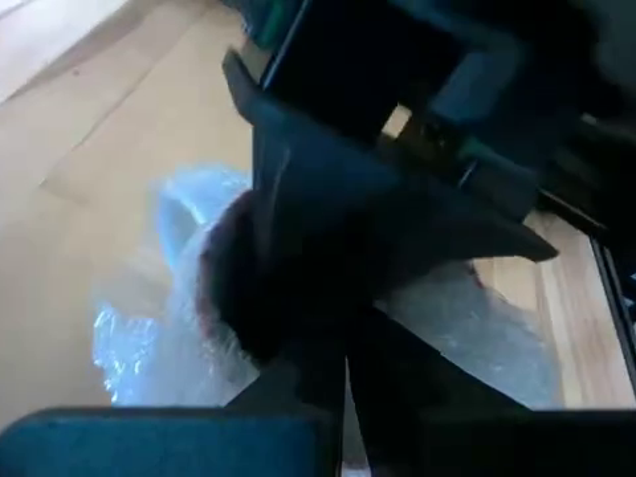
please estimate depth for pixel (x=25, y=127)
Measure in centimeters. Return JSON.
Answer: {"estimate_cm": 20.3}
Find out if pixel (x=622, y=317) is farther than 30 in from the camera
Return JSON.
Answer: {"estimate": false}
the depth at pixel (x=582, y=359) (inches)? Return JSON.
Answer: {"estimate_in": 10.4}
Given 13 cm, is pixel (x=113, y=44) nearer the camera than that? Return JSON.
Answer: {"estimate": false}
